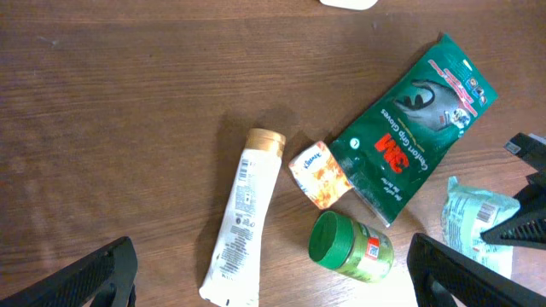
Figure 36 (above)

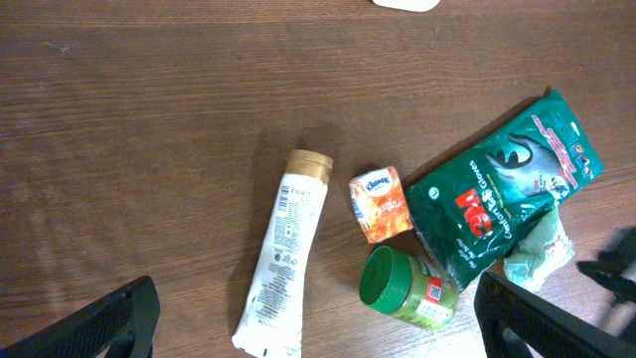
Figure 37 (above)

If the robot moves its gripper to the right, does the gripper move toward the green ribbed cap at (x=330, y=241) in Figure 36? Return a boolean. True
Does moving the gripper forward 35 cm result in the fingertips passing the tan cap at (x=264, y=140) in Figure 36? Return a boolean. True
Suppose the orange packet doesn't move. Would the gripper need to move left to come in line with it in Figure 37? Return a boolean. False
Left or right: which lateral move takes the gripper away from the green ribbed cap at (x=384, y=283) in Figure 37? left
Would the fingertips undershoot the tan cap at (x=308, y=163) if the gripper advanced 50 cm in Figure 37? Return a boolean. False
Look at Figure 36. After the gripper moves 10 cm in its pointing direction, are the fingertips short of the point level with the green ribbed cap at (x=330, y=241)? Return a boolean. True
